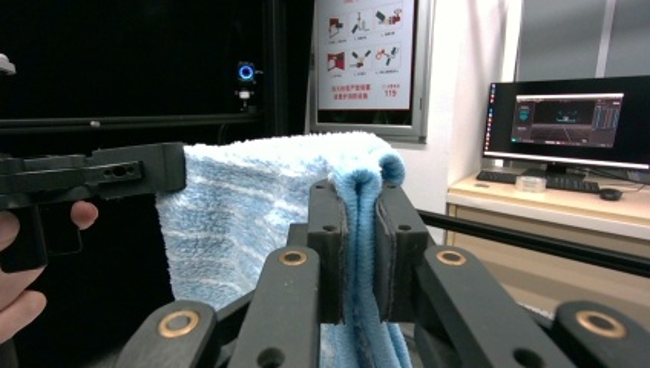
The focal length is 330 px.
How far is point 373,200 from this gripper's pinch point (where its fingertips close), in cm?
1.7

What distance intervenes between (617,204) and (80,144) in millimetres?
1769

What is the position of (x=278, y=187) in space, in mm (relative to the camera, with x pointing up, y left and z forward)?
(-2, 19, 134)

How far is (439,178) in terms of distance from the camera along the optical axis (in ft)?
4.402

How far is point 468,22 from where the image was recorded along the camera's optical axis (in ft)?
4.091

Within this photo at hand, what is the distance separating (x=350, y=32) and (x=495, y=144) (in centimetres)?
85.2

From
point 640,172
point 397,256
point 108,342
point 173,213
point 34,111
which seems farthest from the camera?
point 108,342

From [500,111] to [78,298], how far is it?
194.8cm

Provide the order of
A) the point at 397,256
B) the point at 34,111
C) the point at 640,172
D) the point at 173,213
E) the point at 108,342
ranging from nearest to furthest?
1. the point at 397,256
2. the point at 173,213
3. the point at 34,111
4. the point at 640,172
5. the point at 108,342

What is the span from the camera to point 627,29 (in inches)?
54.08

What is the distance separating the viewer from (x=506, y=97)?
4.928 ft

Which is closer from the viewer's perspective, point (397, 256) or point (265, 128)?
point (397, 256)

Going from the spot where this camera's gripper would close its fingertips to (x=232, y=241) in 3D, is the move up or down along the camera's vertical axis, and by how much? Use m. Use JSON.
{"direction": "down", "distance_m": 0.021}

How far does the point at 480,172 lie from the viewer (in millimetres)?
1500

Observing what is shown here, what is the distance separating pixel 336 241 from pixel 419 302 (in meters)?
0.023

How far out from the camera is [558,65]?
1.528m

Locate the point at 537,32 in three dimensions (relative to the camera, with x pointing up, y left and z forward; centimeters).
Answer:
(70.9, -100.1, 155.5)

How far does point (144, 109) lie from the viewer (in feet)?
3.893

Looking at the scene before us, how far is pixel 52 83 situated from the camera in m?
0.979

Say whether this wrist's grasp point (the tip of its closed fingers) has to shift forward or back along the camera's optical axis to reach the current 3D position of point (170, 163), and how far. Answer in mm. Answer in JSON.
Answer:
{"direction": "forward", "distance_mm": 51}

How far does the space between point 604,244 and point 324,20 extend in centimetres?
138.4

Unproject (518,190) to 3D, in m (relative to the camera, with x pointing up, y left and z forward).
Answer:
(-0.028, -0.744, 1.268)

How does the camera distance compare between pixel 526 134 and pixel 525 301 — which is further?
pixel 526 134

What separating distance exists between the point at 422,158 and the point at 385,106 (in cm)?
27.2

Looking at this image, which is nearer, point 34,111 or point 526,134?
point 34,111

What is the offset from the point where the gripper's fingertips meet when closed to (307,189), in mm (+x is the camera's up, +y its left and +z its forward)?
(4, 15, 10)

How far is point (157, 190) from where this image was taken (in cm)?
16.2
